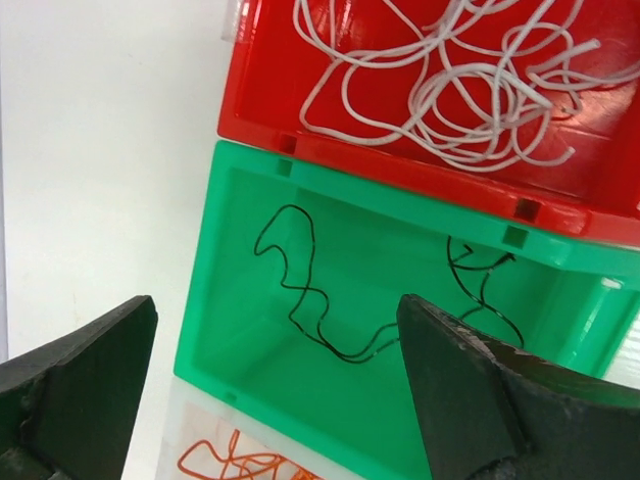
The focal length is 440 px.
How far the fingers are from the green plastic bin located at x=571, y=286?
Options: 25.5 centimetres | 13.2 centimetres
13.2 centimetres

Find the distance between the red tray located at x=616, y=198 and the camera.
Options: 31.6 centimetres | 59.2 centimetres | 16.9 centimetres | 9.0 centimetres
16.9 centimetres

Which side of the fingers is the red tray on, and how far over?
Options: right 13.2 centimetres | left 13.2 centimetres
right 13.2 centimetres

